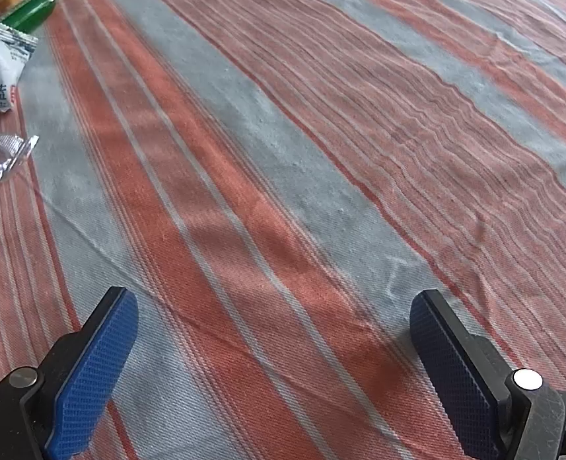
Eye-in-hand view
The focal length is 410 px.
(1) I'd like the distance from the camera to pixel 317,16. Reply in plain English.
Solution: Pixel 317,16 sits 0.218 m from the camera.
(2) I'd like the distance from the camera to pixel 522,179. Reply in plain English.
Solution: Pixel 522,179 sits 0.152 m from the camera.
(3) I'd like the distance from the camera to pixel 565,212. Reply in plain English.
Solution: Pixel 565,212 sits 0.143 m from the camera.
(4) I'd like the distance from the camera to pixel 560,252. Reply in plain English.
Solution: Pixel 560,252 sits 0.133 m from the camera.
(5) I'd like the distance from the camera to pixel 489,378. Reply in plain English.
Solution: Pixel 489,378 sits 0.073 m from the camera.
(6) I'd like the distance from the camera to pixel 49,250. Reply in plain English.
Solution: Pixel 49,250 sits 0.130 m from the camera.
